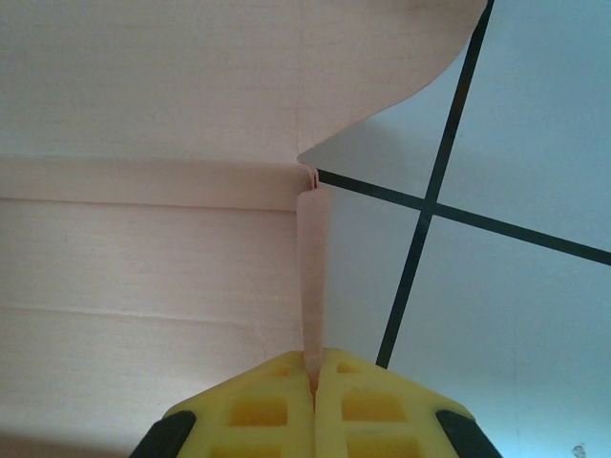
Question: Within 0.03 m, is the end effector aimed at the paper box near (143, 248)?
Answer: no

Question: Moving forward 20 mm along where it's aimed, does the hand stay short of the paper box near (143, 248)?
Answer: yes

